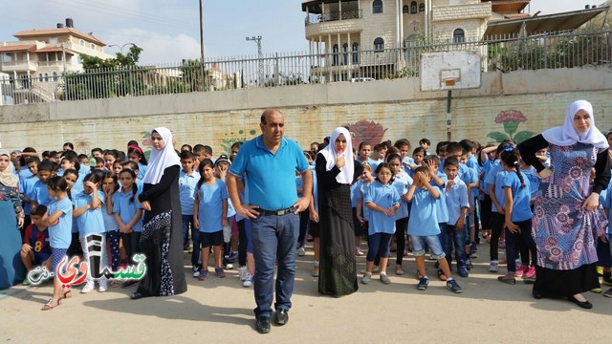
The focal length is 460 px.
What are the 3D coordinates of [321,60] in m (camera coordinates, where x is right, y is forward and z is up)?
(0.47, 13.55, 3.31)

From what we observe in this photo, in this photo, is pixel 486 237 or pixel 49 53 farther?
pixel 49 53

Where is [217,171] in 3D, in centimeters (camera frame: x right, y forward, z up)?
(-119, 611, 1)

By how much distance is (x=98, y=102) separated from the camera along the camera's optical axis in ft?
48.6

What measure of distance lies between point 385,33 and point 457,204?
31.2 meters

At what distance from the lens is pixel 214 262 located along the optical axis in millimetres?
6297

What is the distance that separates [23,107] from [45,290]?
1256 centimetres

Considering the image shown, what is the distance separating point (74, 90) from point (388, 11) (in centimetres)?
2530

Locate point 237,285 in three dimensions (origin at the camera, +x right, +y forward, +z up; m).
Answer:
(-0.78, 5.22, -1.30)

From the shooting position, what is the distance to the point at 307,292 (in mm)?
4855

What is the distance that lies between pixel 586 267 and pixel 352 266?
2.22 metres

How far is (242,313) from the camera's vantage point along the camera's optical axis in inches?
168

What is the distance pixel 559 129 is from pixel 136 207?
4568mm

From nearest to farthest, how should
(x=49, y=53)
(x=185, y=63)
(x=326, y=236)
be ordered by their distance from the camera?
1. (x=326, y=236)
2. (x=185, y=63)
3. (x=49, y=53)

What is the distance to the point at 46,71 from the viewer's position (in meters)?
55.7

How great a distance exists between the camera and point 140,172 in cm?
678

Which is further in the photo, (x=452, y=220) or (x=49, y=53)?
(x=49, y=53)

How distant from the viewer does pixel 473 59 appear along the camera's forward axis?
39.9ft

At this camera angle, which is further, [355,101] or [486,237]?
[355,101]

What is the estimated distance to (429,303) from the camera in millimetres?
4398

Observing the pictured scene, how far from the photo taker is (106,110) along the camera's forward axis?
581 inches

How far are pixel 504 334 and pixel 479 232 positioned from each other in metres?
4.60

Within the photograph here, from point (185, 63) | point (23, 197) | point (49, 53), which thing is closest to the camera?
point (23, 197)
